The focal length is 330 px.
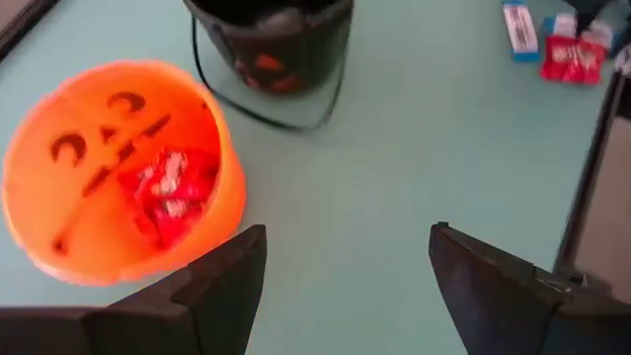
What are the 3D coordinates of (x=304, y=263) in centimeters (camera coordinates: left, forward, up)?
(1.2, 35.7, -9.4)

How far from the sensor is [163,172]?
35.1 cm

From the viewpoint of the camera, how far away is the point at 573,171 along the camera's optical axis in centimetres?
38.3

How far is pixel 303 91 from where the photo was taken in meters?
0.409

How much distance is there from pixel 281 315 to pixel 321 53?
27.8cm

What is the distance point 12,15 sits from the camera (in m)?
0.460

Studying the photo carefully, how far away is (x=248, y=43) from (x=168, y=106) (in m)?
0.101

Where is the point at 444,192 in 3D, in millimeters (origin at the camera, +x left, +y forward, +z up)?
(-149, 377, -18)

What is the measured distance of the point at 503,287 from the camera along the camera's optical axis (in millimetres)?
69

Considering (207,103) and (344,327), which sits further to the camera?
(344,327)

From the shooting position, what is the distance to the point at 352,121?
1.332 feet

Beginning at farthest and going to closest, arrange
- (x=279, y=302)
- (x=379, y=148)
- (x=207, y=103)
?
(x=379, y=148) > (x=279, y=302) > (x=207, y=103)

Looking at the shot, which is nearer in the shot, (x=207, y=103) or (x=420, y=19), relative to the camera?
(x=207, y=103)

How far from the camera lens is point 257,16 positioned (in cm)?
43.2

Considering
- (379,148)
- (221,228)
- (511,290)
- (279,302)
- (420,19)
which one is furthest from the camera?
(420,19)

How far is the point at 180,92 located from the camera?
0.297 m

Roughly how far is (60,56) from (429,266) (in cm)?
55.0

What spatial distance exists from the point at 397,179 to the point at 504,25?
0.907 feet

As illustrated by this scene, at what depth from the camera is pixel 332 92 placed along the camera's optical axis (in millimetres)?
419

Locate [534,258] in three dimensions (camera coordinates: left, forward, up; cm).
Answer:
(-24.0, 35.3, -8.9)

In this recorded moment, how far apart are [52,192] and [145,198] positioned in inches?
3.24

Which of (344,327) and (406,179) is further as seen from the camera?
(406,179)

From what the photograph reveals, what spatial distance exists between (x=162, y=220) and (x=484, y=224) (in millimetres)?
351
